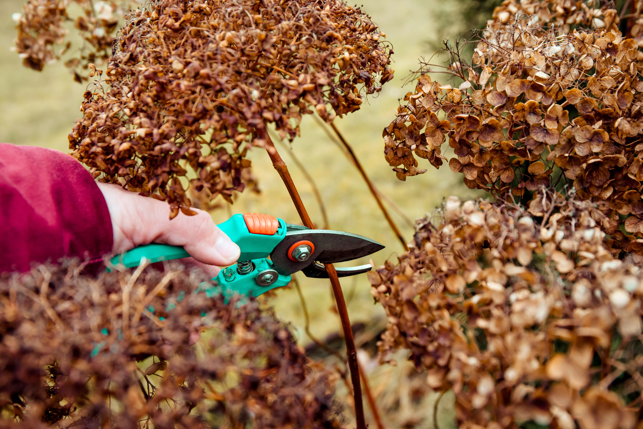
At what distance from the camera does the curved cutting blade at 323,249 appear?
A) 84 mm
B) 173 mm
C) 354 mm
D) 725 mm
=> C
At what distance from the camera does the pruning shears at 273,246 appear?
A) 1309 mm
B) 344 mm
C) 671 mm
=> B
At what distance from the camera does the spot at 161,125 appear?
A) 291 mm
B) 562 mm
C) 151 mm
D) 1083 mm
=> A
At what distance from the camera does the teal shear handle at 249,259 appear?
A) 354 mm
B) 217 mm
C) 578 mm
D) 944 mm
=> A
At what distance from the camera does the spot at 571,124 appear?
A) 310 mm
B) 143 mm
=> A
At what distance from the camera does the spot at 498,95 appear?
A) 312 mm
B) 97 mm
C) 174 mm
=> A
